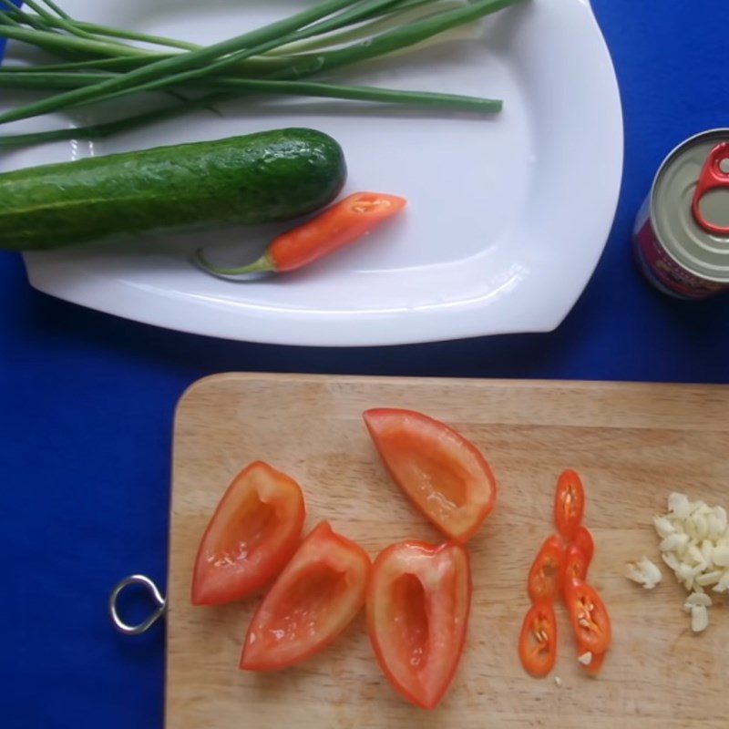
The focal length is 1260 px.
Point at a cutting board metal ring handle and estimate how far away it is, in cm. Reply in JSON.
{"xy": [149, 618], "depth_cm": 56.3}
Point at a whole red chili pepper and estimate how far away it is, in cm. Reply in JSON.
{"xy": [317, 234], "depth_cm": 55.6}
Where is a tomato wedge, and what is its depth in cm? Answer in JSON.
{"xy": [420, 616], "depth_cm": 54.2}
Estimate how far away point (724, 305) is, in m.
0.579
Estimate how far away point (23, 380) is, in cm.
58.6
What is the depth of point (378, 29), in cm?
56.8
